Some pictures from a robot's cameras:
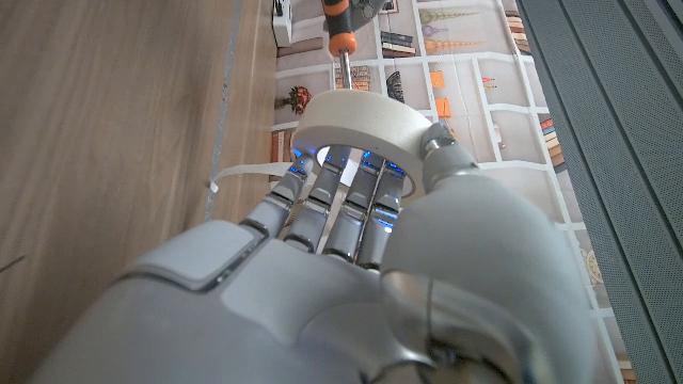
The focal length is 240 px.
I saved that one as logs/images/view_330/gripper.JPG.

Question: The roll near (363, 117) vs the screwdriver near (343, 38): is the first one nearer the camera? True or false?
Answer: true

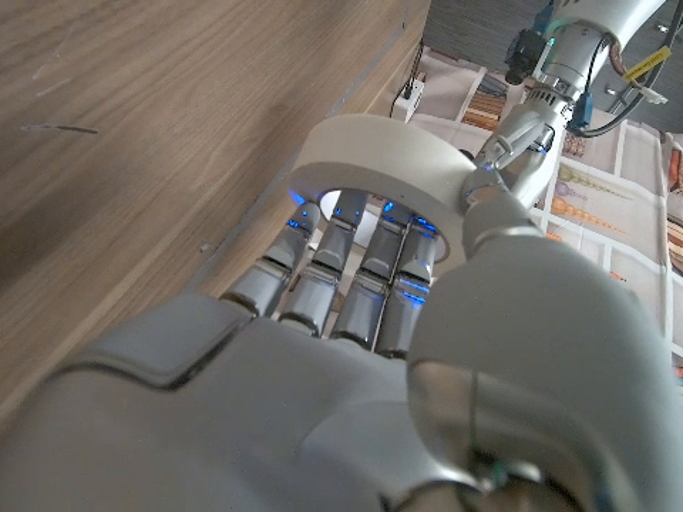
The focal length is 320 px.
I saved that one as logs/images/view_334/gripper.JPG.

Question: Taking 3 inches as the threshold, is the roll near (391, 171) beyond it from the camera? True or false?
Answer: true

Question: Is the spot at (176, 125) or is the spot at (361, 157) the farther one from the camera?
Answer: the spot at (176, 125)

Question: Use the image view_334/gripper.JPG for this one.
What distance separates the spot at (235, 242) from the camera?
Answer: roughly 16.2 inches

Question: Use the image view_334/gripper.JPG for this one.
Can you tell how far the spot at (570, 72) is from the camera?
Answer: roughly 11.7 inches

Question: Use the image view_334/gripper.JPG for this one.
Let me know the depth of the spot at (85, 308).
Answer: roughly 9.8 inches

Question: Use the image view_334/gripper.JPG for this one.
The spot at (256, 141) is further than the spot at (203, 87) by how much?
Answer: roughly 3.9 inches

